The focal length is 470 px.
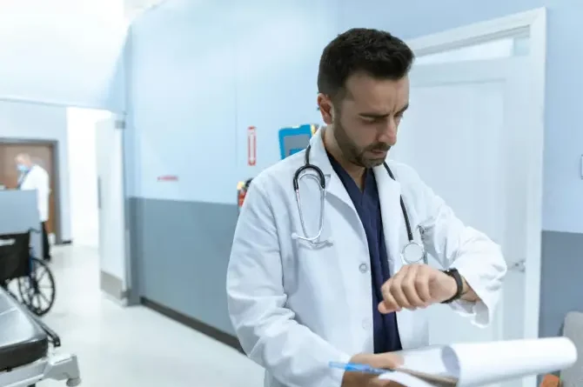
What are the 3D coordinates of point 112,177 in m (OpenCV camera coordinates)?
(-1.78, -0.16, 4.67)

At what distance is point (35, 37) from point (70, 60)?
0.31 meters

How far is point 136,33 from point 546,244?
3993 millimetres

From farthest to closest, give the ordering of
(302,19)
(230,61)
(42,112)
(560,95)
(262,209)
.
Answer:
(42,112)
(230,61)
(302,19)
(560,95)
(262,209)

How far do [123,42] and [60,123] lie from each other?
4148 millimetres

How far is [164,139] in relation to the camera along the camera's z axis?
4.17m

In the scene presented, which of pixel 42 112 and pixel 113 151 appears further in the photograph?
pixel 42 112

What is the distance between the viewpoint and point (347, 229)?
960mm

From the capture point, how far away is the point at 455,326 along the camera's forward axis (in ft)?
7.68

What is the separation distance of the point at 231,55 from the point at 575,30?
88.1 inches

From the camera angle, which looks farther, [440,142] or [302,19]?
[302,19]

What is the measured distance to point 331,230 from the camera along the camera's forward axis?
948mm

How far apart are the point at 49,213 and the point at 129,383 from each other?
609 centimetres

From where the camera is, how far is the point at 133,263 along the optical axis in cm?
458

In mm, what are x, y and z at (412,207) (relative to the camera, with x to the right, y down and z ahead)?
(272, 31, 1060)

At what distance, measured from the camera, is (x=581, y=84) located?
70.6 inches

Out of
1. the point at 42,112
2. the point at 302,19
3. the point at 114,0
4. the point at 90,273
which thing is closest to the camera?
the point at 302,19

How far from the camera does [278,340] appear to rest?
2.73 feet

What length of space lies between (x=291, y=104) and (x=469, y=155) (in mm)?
1135

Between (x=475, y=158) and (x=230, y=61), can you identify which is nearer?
(x=475, y=158)

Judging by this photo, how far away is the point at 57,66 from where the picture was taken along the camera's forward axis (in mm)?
4035

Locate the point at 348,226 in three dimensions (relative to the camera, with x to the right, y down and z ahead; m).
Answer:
(0.12, 0.07, 0.96)

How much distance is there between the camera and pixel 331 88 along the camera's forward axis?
907 millimetres
